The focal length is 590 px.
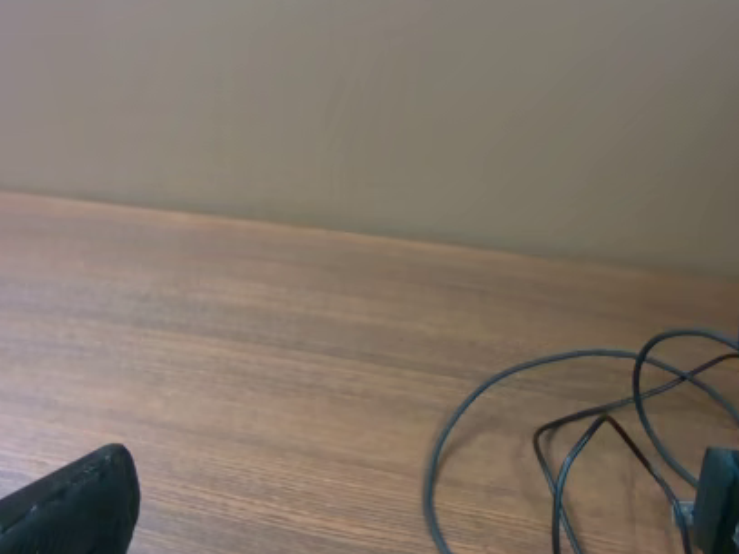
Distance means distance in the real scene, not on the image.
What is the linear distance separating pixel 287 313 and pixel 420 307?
0.113 meters

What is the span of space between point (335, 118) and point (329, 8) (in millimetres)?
107

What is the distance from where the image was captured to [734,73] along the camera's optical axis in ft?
1.634

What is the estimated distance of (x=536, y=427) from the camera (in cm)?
37.8

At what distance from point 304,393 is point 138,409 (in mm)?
105

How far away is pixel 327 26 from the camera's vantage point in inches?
22.64

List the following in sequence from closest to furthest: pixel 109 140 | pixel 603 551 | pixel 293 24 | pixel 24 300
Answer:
pixel 603 551
pixel 24 300
pixel 293 24
pixel 109 140

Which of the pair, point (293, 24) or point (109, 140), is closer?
point (293, 24)

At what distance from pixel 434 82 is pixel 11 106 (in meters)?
0.494

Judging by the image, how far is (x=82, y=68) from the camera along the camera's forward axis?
665 mm

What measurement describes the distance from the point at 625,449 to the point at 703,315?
21.6 cm

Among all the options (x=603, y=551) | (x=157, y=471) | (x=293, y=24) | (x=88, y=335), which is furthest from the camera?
(x=293, y=24)

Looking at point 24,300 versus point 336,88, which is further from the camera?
point 336,88

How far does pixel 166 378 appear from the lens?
1.395ft

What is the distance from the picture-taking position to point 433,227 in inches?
25.38

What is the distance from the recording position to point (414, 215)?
0.644 m

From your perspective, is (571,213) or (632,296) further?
(571,213)

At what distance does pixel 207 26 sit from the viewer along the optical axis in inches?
23.90

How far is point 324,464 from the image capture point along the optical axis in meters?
0.353

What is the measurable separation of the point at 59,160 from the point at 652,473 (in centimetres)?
70.9

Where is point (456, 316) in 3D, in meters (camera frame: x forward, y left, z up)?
(0.502, -0.076, -0.034)

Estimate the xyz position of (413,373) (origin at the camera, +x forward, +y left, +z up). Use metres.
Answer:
(0.431, -0.033, -0.070)

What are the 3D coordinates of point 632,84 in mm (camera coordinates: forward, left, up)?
(526, -248, 181)
